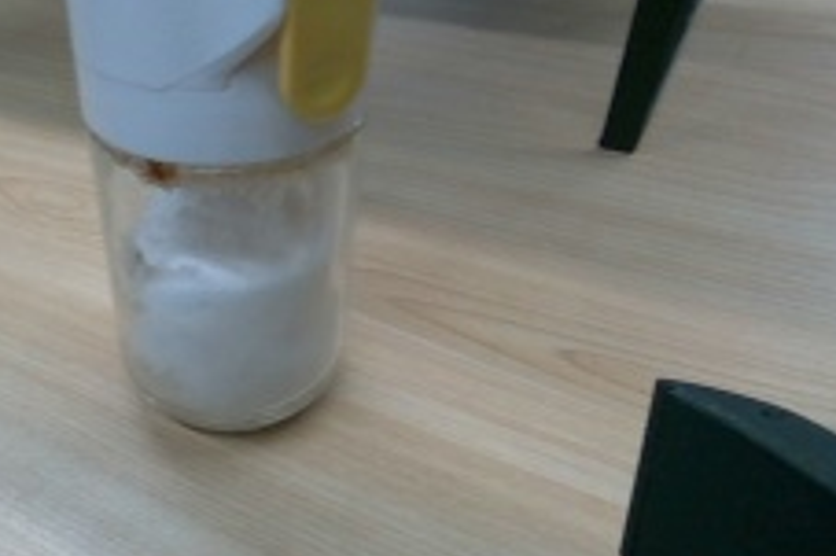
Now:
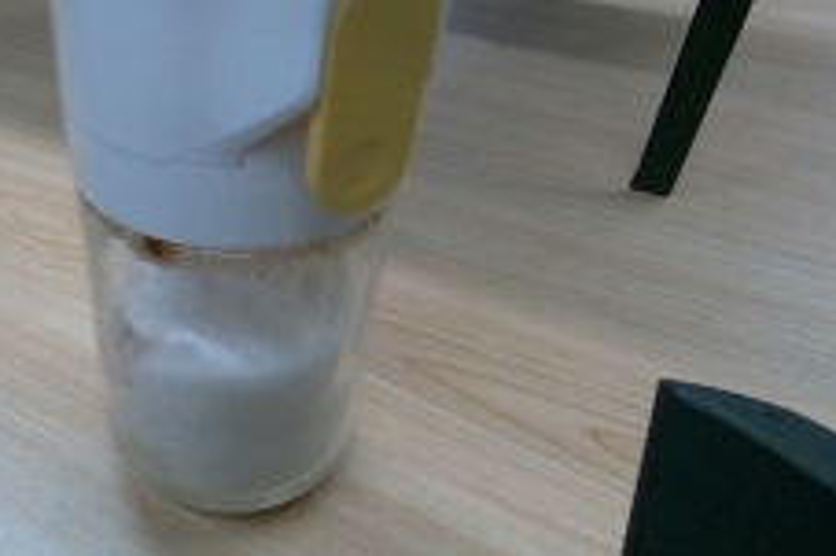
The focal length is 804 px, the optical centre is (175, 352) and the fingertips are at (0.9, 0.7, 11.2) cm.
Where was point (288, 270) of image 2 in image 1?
[273, 187]
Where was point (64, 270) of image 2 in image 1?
[75, 241]
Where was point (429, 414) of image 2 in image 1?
[414, 344]
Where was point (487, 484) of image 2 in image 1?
[469, 399]
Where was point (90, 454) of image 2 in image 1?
[106, 391]
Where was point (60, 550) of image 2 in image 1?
[84, 470]
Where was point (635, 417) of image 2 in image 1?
[602, 340]
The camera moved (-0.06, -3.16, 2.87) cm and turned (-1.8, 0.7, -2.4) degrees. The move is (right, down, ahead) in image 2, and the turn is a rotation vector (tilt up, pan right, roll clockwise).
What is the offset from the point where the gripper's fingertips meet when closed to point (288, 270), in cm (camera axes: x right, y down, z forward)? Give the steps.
Match in image 1: (273, 187)
Lens distortion: small
Without the rotation = (273, 187) rotated by (1.8, -0.7, 2.4) degrees = (271, 165)
Parallax in y = 165 - 270 = -105 px
Pixels from centre = 165 - 352 = -187 px
Depth = (focal length * move down - pixels from centre * move ahead) / parallax = (804 * (-3.16) - (-187) * 2.87) / (-105) = (-2540.64 - (-536.69)) / (-105) = -2003.95 / (-105) = 19.1 cm
Right of the camera = (x - centre x) * depth / focal length = (288 - 175) * 19.1 / 804 = 2.7 cm
Down from the camera = (y - centre y) * depth / focal length = (270 - 352) * 19.1 / 804 = -1.9 cm
From the fingertips = (right, down, depth) - fingertips = (2.7, -1.9, 19.1) - (0.9, 0.7, 11.2) = (1.8, -2.6, 7.9) cm
Between the fingers? no
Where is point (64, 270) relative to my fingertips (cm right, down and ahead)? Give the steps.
Match in image 1: (75, 241)
Lens distortion: small
Without the rotation = (75, 241) rotated by (1.8, -0.7, 2.4) degrees = (70, 211)
Parallax in y = 211 - 270 = -59 px
Pixels from centre = 211 - 352 = -141 px
Depth = (focal length * move down - pixels from centre * move ahead) / parallax = (804 * (-3.16) - (-141) * 2.87) / (-59) = (-2540.64 - (-404.67)) / (-59) = -2135.97 / (-59) = 36.2 cm
Right of the camera = (x - centre x) * depth / focal length = (64 - 175) * 36.2 / 804 = -5.0 cm
Down from the camera = (y - centre y) * depth / focal length = (270 - 352) * 36.2 / 804 = -3.7 cm
From the fingertips = (right, down, depth) - fingertips = (-5.0, -3.7, 36.2) - (0.9, 0.7, 11.2) = (-5.9, -4.4, 25.0) cm
Between the fingers? no
